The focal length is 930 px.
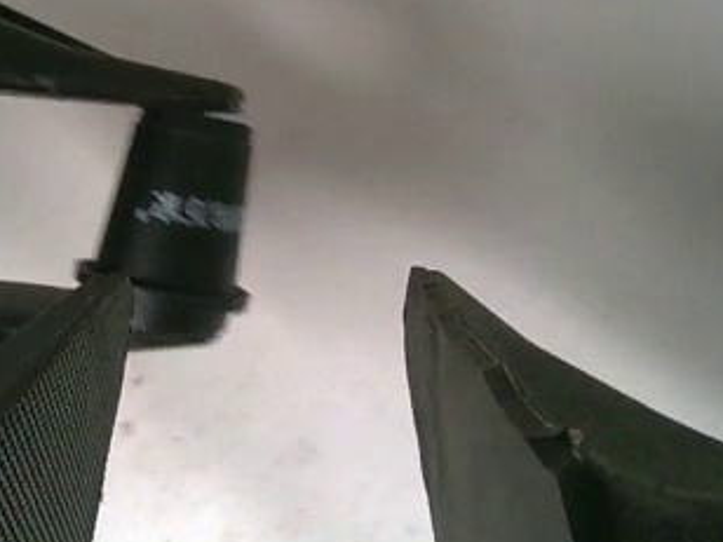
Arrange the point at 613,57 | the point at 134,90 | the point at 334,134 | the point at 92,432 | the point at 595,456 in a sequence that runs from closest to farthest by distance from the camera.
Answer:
the point at 595,456
the point at 92,432
the point at 134,90
the point at 613,57
the point at 334,134

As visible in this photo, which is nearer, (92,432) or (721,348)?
(92,432)

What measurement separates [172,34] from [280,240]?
9.0 cm

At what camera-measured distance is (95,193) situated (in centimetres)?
31.3

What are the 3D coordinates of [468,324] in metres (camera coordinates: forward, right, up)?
(0.120, 0.013, -0.007)

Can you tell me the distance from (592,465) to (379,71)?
0.219m

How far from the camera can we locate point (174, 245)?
0.592 ft

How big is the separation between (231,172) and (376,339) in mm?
93

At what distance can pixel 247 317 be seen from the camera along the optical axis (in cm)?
28.1

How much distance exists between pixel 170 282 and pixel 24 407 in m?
0.091

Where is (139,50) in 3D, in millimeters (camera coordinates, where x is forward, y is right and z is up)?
(318, -79, 79)

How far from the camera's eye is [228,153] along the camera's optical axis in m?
0.185

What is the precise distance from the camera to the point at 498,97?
0.871 ft

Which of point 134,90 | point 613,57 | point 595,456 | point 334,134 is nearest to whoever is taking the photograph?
point 595,456

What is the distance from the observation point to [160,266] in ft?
0.590

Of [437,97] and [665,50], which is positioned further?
[437,97]

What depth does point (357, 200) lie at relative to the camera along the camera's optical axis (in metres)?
0.276

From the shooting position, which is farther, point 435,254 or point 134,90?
point 435,254

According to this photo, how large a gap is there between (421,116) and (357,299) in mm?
57

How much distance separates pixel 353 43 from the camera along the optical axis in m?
0.286

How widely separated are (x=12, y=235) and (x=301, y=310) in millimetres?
121

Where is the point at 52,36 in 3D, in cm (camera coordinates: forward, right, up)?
(18.0, -6.3, 4.8)

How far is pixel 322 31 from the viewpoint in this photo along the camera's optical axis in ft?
0.956
